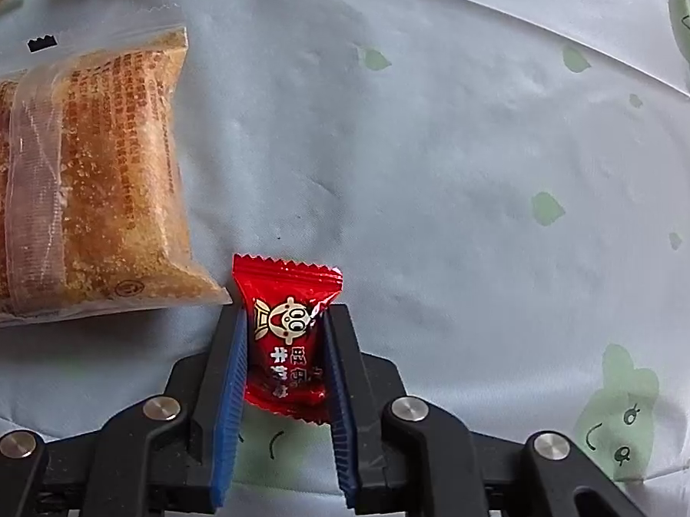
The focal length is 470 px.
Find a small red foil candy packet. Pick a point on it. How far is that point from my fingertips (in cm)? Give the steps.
Where the fingertips would meet: pixel (286, 322), depth ≈ 12.9 cm
Small red foil candy packet: pixel (286, 295), depth ≈ 11.9 cm
Ahead = object depth - fingertip depth = 11.9 - 12.9 = -1.0 cm
Right of the fingertips ≈ 0.0 cm
Down from the fingertips ≈ -1.0 cm
Straight-line distance = √(ahead² + right² + down²) = √((-1.0)² + 0.0² + (-1.0)²) = 1.4 cm
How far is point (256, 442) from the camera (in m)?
0.114
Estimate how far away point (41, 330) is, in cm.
11.6
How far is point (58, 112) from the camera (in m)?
0.112
